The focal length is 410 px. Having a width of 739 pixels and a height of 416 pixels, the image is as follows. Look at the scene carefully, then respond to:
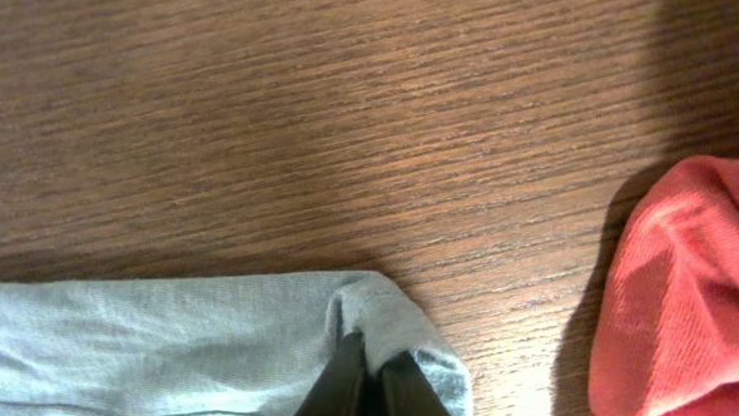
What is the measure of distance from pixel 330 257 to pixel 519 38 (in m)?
0.069

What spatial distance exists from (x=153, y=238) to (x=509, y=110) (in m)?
0.092

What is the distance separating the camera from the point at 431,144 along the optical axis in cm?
9.7

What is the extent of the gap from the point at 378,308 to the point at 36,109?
94 mm

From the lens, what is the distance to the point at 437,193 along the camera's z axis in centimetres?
9.8

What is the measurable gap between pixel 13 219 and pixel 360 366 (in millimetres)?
93

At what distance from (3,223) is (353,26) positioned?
0.321 ft

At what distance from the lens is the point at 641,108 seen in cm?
9.7

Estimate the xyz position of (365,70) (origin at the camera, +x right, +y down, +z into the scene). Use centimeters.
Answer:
(-0.1, -3.2, 9.6)

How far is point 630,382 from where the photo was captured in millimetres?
91

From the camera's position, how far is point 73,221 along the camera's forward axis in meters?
0.099

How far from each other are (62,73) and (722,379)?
0.540 feet

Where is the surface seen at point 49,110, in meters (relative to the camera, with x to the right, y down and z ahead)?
(-0.077, -0.023, 0.096)

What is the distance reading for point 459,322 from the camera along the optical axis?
102 millimetres

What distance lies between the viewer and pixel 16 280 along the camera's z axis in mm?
101

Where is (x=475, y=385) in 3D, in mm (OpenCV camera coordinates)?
(27, 45, 103)

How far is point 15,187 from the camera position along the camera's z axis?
0.098 meters

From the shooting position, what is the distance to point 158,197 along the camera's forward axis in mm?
98
